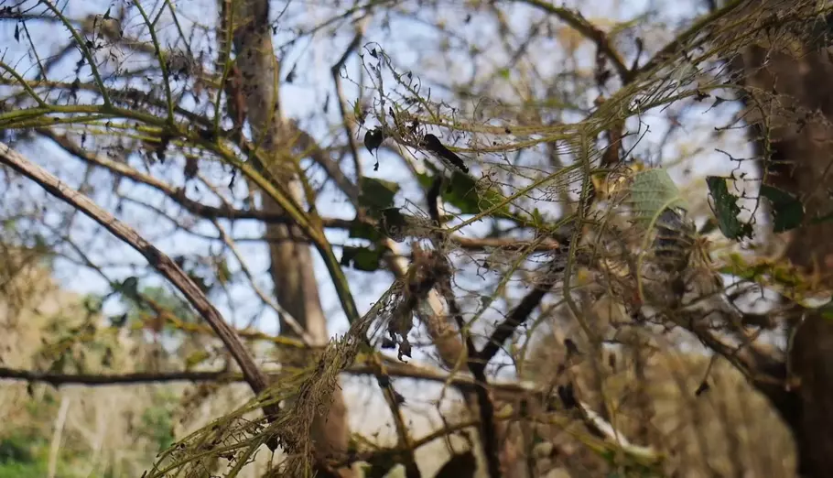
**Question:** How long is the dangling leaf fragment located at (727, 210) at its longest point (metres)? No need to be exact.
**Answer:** 0.04 metres

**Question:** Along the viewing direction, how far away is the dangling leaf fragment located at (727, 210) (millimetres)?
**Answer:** 602 millimetres

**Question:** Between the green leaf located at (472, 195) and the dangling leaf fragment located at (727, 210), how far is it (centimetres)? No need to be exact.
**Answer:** 17 centimetres

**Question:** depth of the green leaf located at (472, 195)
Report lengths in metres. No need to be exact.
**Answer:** 0.66 metres

